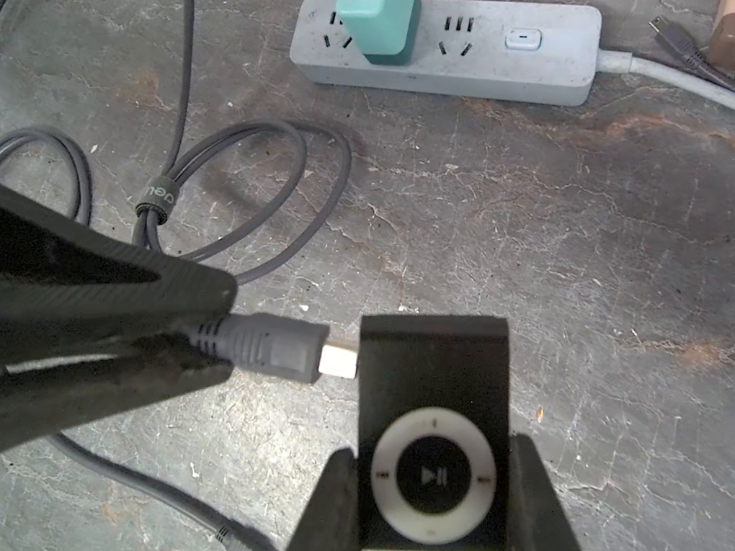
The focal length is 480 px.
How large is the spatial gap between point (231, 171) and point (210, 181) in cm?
1.5

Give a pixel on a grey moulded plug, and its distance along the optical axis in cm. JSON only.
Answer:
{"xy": [274, 351], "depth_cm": 9.9}

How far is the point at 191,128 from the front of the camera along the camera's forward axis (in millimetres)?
334

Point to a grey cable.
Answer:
(186, 55)

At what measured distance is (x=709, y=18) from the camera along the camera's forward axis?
0.759ft

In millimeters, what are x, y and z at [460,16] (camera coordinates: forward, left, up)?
(249, -52, 134)

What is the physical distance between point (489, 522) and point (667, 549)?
18.4cm

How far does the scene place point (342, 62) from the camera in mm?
270

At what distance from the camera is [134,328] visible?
9.7 cm

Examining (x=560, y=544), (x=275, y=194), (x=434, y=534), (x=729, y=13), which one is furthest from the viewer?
(x=275, y=194)

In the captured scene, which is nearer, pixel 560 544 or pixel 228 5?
pixel 560 544

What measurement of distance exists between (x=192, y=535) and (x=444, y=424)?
254mm

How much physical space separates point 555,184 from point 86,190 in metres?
0.31

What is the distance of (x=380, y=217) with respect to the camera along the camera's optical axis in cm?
28.1

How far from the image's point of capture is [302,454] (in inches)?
10.98

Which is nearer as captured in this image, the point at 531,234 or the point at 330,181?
the point at 531,234

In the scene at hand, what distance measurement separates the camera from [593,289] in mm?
238

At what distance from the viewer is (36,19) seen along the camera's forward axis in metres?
0.40

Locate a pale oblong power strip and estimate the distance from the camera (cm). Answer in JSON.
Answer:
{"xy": [486, 55], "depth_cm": 24.1}

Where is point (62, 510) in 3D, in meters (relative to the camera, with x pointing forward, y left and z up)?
(0.323, 0.176, -0.125)
